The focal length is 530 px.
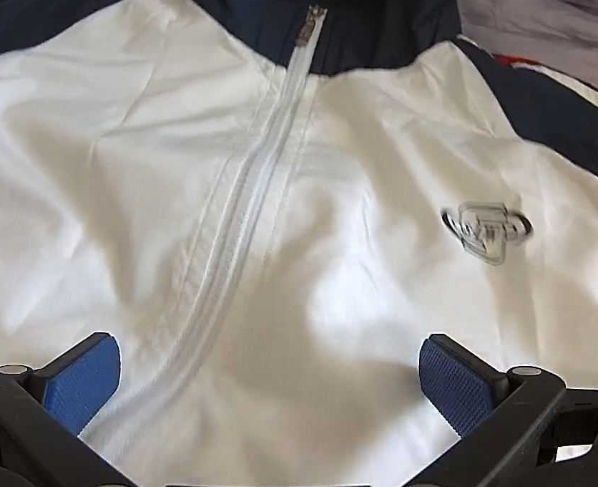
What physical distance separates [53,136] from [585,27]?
38.1cm

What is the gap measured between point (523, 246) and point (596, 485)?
17.1 cm

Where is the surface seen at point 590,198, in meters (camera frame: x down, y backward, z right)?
(-0.020, -0.234, 0.143)

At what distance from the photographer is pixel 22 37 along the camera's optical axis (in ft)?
0.94

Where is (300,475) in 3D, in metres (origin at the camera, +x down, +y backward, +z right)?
(0.057, -0.123, 0.001)

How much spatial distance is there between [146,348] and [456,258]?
119 millimetres

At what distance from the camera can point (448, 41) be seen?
1.012 feet

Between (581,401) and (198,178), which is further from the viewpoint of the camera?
(198,178)

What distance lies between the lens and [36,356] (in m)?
0.14

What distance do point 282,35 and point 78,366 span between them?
10.65 inches

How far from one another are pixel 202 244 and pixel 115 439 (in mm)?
81

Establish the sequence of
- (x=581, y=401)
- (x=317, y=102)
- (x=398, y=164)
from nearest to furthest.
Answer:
1. (x=581, y=401)
2. (x=398, y=164)
3. (x=317, y=102)

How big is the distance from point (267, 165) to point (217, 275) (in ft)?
0.21

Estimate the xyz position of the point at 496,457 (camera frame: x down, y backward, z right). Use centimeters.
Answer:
(3.0, -6.7, 2.8)

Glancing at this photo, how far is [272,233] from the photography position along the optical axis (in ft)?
0.64

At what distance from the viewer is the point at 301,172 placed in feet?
0.75

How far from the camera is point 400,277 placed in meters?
0.18

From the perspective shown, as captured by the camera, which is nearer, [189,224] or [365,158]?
[189,224]

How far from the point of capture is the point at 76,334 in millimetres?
156

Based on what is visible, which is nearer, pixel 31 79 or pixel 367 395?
pixel 367 395

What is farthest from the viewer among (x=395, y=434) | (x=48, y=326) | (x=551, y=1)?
(x=551, y=1)

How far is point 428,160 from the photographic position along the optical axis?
247mm

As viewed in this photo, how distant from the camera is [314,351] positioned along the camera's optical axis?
15.2 centimetres
